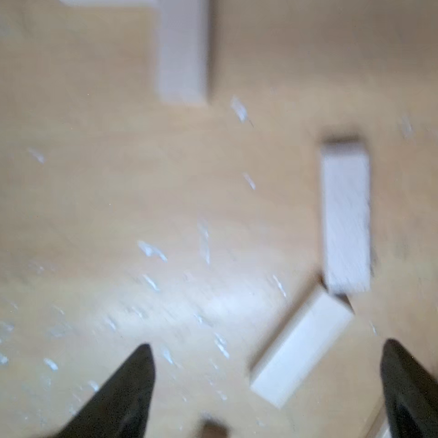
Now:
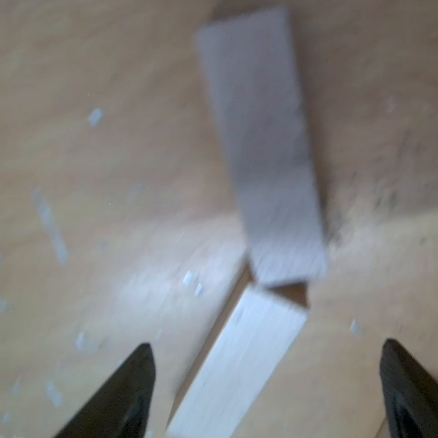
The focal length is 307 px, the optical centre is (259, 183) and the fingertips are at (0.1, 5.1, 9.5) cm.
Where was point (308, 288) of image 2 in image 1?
[351, 300]
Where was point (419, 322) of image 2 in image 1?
[414, 331]
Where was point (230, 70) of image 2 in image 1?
[338, 177]
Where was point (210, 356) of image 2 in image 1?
[290, 338]
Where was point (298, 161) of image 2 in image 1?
[363, 226]
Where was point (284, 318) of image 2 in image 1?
[340, 316]
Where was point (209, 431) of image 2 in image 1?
[276, 392]
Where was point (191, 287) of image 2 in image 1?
[280, 291]
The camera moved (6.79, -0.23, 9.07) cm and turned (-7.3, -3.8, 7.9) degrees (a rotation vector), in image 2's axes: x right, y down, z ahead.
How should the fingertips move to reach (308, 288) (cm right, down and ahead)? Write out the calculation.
Same point in image 1: (351, 300)
Lens distortion: small
Corrected for the turn = (351, 300) rotated by (7.3, 3.8, -7.9) degrees = (382, 245)
Shift in x = 382 - 308 = 74 px
Pixels from centre = 382 - 259 = 123 px
Depth = (focal length * move right - pixels from centre * move ahead) / shift = (307 * 6.79 - 123 * 9.07) / 74 = (2084.53 - 1115.61) / 74 = 968.92 / 74 = 13.1 cm
Right of the camera ≈ 2.1 cm
Down from the camera ≈ 4.1 cm
From the fingertips = (right, down, depth) - fingertips = (2.1, 4.1, 13.1) - (0.1, 5.1, 9.5) = (2.0, -1.0, 3.6) cm
Between the fingers? no
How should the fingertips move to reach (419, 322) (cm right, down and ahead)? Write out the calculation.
Same point in image 1: (414, 331)
Lens distortion: small, but non-square pixels can throw off triangulation
Estimated depth ≈ 13.8 cm
Right of the camera ≈ 7.2 cm
Down from the camera ≈ 5.8 cm
From the fingertips = (right, down, depth) - fingertips = (7.2, 5.8, 13.8) - (0.1, 5.1, 9.5) = (7.1, 0.7, 4.3) cm
Between the fingers? no
